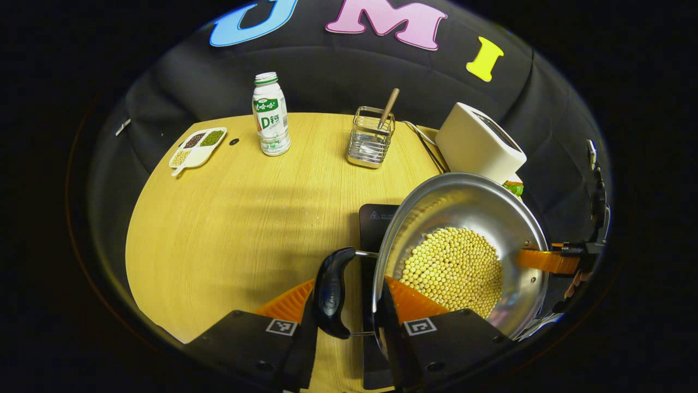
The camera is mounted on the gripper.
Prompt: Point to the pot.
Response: (463,218)

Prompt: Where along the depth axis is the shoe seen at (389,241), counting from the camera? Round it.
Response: There isn't a shoe in this view.

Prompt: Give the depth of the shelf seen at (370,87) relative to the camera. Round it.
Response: I can't answer that: there isn't a shelf in the photo.

